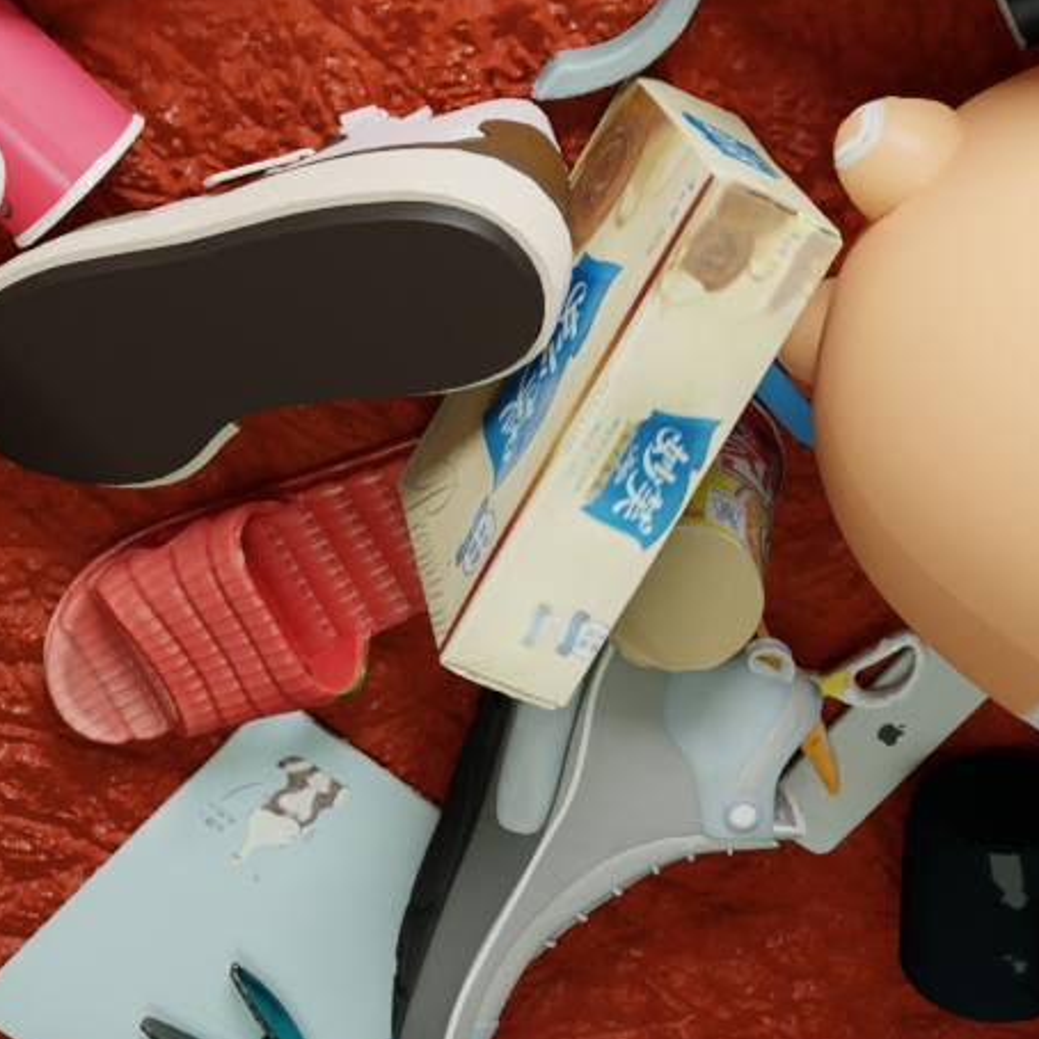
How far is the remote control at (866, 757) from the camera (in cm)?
97.8
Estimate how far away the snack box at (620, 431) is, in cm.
80.1
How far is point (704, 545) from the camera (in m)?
0.821
